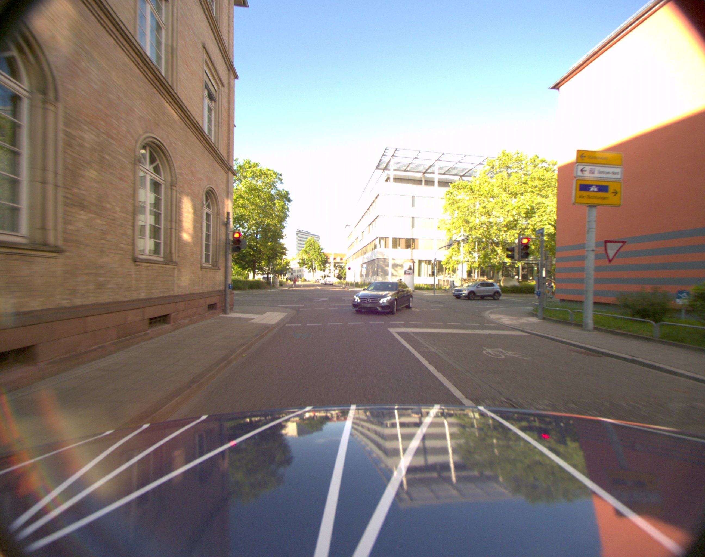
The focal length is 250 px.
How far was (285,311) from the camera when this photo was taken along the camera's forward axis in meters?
12.3

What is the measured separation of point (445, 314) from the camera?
39.1ft

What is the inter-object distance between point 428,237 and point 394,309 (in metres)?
36.6

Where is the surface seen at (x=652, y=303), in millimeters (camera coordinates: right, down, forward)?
(8937, 648, 7400)

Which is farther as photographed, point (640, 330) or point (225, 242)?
point (225, 242)

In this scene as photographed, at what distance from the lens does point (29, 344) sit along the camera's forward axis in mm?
3177

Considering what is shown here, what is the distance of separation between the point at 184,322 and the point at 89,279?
304 cm

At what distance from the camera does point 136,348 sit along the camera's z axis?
5.01 m

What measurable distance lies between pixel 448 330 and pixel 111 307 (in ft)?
27.9

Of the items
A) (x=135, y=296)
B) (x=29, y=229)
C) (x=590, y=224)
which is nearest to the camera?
(x=29, y=229)

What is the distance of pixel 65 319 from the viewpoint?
12.1 ft

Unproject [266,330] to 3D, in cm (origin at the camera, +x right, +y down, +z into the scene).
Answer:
(-267, 152, 760)

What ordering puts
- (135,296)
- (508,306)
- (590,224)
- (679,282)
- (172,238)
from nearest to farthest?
(135,296) < (172,238) < (679,282) < (590,224) < (508,306)

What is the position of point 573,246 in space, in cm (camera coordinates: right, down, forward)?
(1112, -175, 1256)

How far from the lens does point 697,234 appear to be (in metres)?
8.45

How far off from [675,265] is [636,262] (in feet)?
3.61

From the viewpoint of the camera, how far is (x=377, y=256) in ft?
142

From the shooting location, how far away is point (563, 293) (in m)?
13.1

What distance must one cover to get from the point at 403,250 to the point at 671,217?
1369 inches

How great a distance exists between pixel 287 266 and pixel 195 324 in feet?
148

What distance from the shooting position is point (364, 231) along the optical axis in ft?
185

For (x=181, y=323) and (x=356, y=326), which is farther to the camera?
(x=356, y=326)

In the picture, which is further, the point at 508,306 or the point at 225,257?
the point at 508,306
